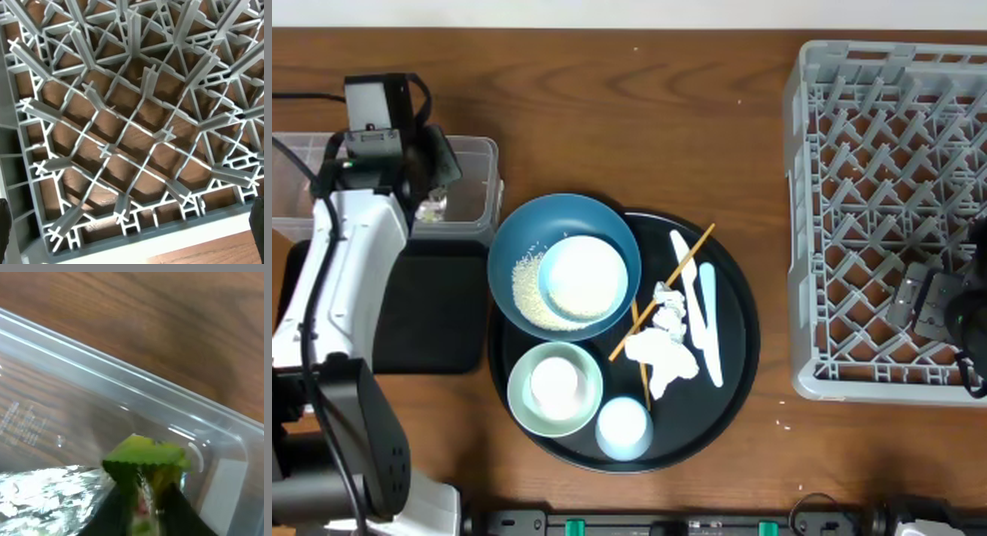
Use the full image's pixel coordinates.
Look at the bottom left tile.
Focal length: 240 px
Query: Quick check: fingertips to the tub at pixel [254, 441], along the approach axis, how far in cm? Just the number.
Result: 6.8
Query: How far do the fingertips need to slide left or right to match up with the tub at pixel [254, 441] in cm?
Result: right 7.6
